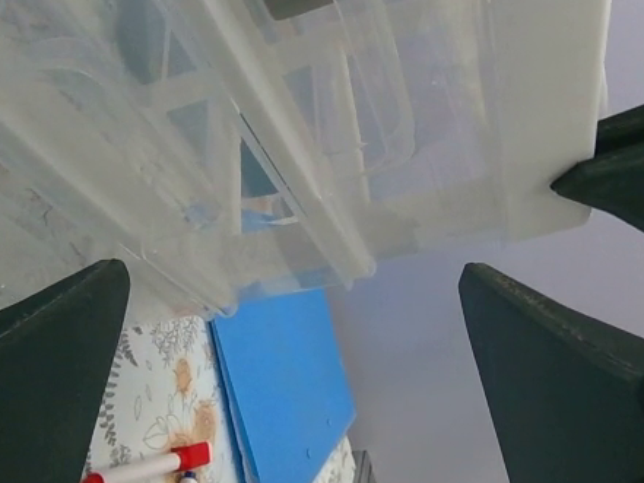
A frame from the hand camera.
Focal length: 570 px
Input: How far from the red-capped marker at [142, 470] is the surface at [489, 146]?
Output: 8.9 inches.
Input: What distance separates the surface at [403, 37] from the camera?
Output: 5.7 inches.
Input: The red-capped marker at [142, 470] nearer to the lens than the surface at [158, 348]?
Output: Yes.
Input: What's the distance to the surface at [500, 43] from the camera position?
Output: 5.5 inches.
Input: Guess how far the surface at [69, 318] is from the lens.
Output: 4.4 inches.
